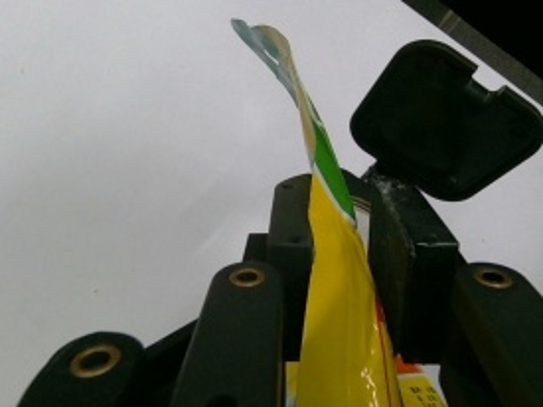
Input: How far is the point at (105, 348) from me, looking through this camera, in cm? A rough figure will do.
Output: Its depth is about 6cm.
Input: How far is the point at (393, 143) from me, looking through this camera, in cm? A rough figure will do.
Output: Its depth is about 21cm.
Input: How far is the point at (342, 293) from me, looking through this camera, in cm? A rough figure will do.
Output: Its depth is about 9cm.
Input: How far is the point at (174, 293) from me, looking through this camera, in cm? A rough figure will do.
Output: Its depth is about 27cm.
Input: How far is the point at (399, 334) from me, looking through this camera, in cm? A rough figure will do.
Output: Its depth is about 8cm.
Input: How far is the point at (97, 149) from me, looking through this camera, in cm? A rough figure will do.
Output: Its depth is about 29cm.
